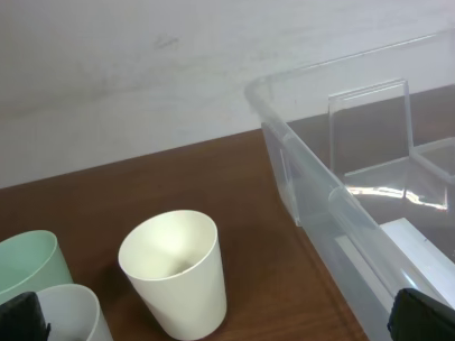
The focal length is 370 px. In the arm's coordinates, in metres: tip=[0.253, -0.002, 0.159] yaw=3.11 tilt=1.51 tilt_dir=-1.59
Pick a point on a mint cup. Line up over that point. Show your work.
Mint cup: at (20, 266)
Where the gripper would land: below the picture
Gap right in the picture: about -0.210 m
Gap up in the picture: about 0.182 m
Picture right, in the arm's axes = (cos(yaw), sin(yaw)) = (cos(3.11), sin(3.11)) = (-1.000, 0.032)
Picture up, in the arm's axes = (-sin(yaw), cos(yaw)) = (-0.032, -1.000)
Move = gap right * picture right + gap up * picture up = -0.210 * (-1.000, 0.032) + 0.182 * (-0.032, -1.000) = (0.204, -0.189) m
New position = tip + move = (0.253, -0.002) + (0.204, -0.189) = (0.457, -0.191) m
Length of the move = sqrt(0.204^2 + (-0.189)^2) = 0.278 m
Lined up before the move (within 0.02 m)? 0.278 >= 0.02, so no
